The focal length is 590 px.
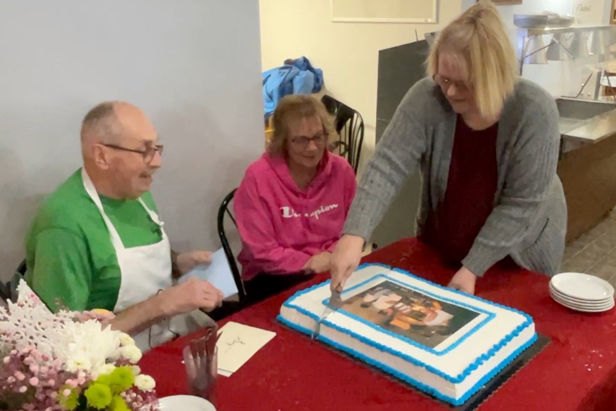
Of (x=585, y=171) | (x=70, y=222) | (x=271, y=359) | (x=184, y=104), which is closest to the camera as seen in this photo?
(x=271, y=359)

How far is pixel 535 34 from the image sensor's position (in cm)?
312

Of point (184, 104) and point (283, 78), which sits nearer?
point (184, 104)

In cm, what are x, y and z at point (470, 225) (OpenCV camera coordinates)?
(42, 5, 153)

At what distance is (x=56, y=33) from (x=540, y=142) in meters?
1.35

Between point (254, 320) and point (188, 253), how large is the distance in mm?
469

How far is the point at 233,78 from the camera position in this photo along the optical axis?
7.17 ft

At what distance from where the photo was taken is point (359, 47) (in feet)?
12.4

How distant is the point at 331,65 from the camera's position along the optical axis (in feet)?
13.1

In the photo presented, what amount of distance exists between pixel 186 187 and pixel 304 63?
6.87 feet

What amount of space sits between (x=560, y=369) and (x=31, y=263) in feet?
3.97

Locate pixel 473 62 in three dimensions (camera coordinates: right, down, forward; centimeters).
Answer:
(38, -33, 135)

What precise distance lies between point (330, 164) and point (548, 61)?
2.07 meters

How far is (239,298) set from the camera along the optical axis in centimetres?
196

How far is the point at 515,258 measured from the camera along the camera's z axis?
153cm

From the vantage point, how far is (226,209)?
223cm

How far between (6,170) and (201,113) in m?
0.70

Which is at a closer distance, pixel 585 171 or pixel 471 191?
pixel 471 191

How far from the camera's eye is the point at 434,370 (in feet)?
3.40

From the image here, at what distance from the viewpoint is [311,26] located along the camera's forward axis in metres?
4.05

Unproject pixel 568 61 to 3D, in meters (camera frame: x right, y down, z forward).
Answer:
(1.74, -0.96, 3.92)

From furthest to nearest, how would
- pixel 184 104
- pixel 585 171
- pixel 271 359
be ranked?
pixel 585 171, pixel 184 104, pixel 271 359

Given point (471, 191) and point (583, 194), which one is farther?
point (583, 194)
